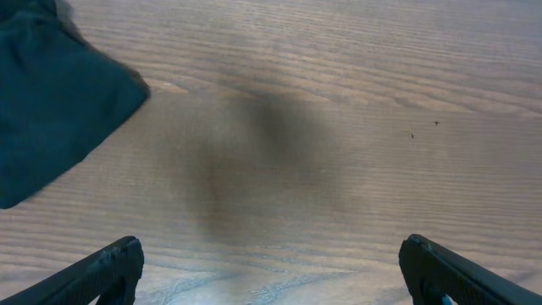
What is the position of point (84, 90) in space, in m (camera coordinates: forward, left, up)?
(0.250, 0.174, 0.058)

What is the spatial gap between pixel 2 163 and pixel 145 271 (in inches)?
5.70

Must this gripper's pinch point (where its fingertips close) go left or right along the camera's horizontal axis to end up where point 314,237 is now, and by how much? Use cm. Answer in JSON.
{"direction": "right", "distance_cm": 4.1}

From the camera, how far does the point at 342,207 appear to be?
27.7 centimetres

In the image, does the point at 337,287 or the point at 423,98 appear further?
the point at 423,98

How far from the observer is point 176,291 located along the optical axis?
237mm

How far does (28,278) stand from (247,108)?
0.245m

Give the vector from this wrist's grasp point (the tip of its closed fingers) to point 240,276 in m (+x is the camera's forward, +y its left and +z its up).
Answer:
(0.151, 0.028, -0.077)

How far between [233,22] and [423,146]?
0.269m

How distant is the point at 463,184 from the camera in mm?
301

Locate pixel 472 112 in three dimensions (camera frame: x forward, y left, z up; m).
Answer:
(0.333, -0.243, 0.050)

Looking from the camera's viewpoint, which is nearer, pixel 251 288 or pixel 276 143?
pixel 251 288

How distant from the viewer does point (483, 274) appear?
6.5 centimetres

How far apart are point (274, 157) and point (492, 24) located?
1.226 ft

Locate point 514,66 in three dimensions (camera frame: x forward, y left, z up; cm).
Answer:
(36.5, -32.3, 11.6)

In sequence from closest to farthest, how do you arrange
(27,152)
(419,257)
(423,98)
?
(419,257), (27,152), (423,98)

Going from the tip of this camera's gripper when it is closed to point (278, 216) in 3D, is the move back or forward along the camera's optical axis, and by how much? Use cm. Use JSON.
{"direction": "forward", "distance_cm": 17.2}

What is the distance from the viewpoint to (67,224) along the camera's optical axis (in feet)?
0.801

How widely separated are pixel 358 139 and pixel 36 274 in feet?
1.066

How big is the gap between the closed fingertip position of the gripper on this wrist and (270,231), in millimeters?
172

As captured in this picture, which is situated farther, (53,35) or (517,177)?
(517,177)

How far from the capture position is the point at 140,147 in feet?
0.900

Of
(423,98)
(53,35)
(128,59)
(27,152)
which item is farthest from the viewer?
(423,98)

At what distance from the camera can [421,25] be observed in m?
0.371

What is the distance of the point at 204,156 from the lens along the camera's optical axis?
0.279m

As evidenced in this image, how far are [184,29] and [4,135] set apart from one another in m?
0.204

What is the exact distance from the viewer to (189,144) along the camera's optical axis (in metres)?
0.281
